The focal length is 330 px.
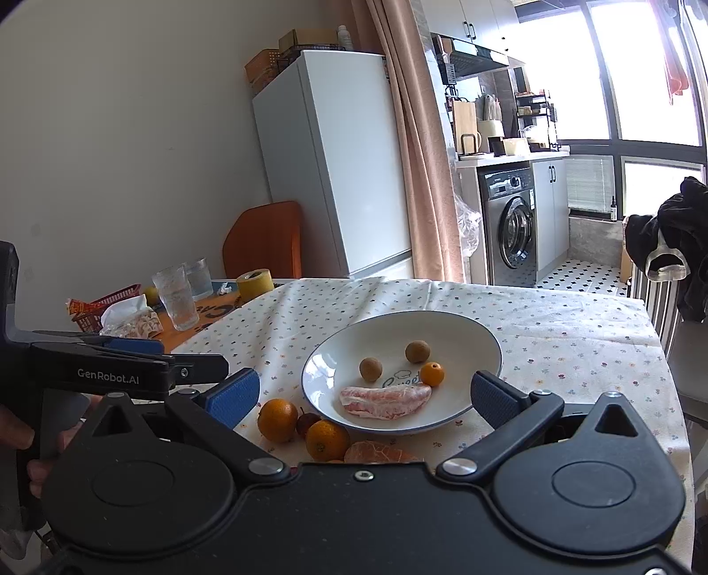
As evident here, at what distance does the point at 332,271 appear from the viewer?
4.161 feet

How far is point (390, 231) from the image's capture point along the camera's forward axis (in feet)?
4.244

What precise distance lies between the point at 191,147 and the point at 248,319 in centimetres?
110.8

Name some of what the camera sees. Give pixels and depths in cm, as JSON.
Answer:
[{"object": "peeled pink segment", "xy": [385, 400], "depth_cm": 29.3}]

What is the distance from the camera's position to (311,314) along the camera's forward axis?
1.869 ft

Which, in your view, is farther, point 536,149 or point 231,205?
point 536,149

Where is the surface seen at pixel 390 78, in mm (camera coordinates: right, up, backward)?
(113, 869, -1137)

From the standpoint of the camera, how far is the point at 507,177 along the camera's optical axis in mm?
1681

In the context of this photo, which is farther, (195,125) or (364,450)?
(195,125)

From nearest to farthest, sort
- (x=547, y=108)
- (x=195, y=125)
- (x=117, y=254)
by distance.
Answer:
(x=117, y=254)
(x=195, y=125)
(x=547, y=108)

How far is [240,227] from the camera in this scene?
142.1 centimetres

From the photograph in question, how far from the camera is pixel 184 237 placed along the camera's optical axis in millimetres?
1307

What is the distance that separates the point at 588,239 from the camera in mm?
2257

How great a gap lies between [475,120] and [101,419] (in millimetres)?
1938

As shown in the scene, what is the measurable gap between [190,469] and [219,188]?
5.051 feet

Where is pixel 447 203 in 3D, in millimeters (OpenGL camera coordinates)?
(359, 379, -1341)

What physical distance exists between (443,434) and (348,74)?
1.218m

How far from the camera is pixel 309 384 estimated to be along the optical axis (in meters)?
0.324
